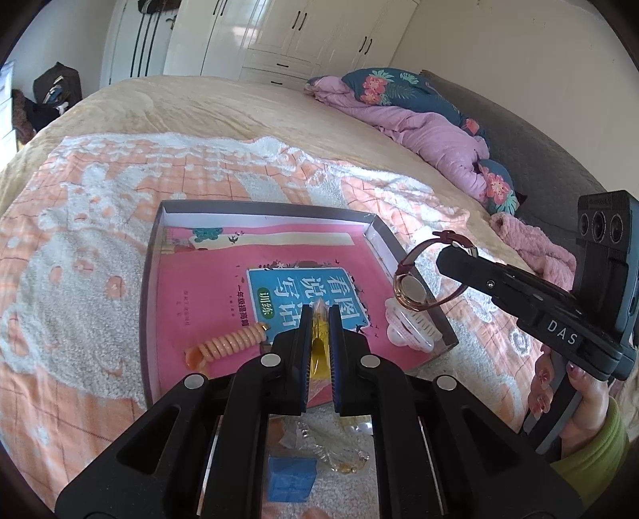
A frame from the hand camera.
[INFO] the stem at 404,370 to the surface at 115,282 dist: no stem in this image
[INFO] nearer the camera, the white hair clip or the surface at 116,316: the surface at 116,316
